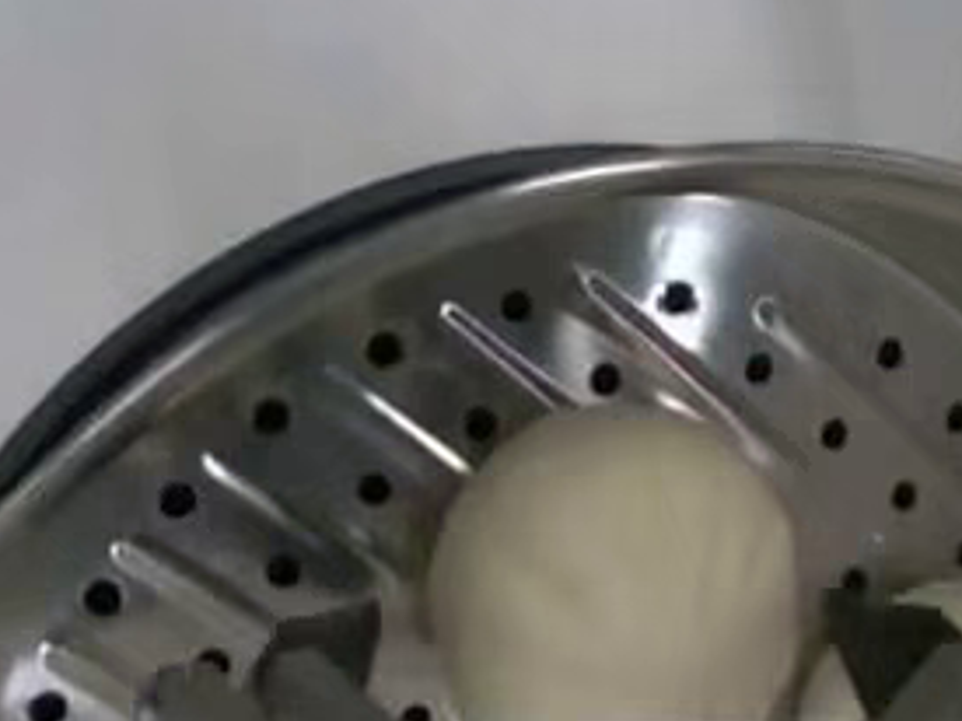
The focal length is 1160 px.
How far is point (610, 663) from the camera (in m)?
0.233
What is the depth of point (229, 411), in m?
0.217
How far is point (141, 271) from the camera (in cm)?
34.8
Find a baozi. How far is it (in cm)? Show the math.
Pixel: (613, 551)
Opposite edges: (432, 565), (795, 565)
Size in pixels = 795 − 432 = 363 px
True size ≈ 7.8 cm
Depth = focal length × true size ÷ size in pixels = 1160 × 7.8 ÷ 363 = 24.9 cm
